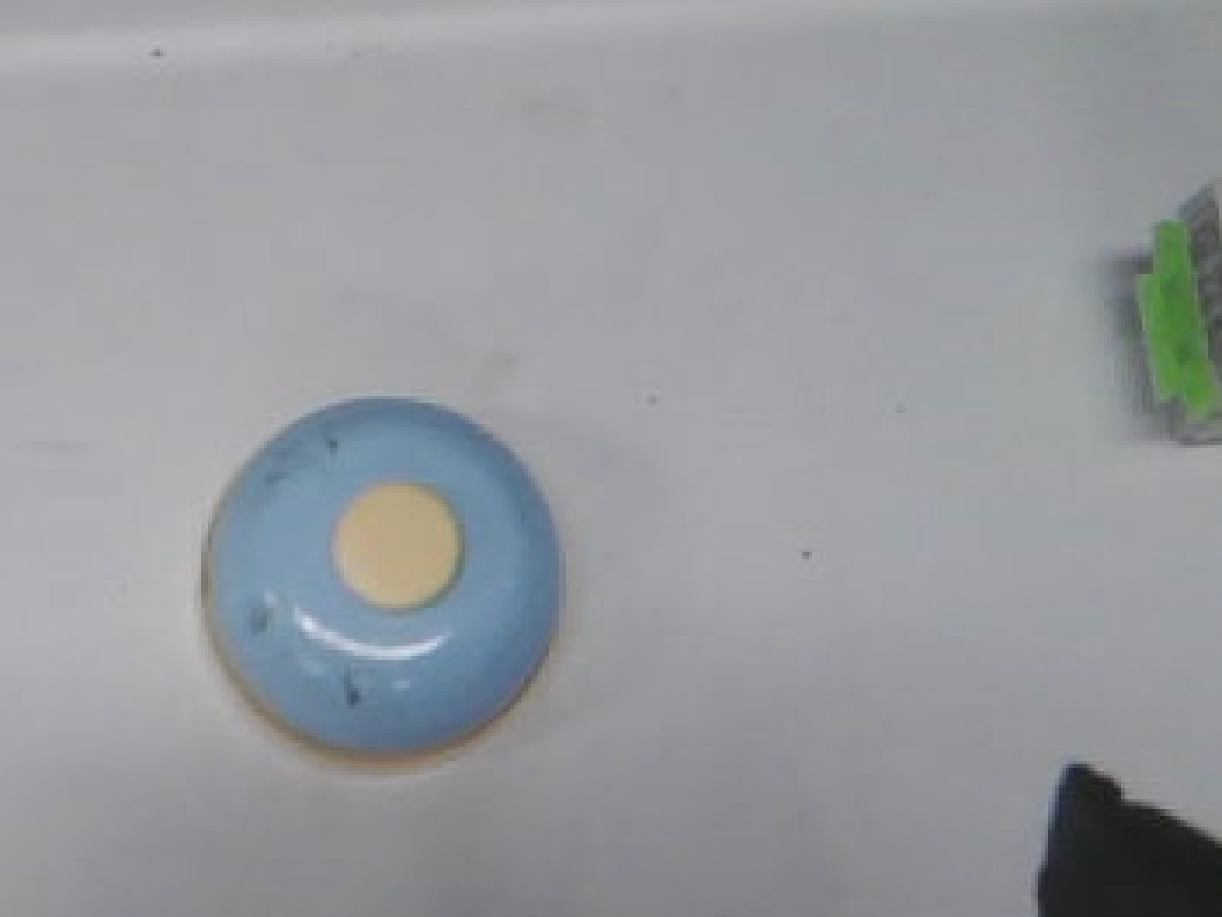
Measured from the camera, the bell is 27 cm away.
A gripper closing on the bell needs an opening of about 6 cm.
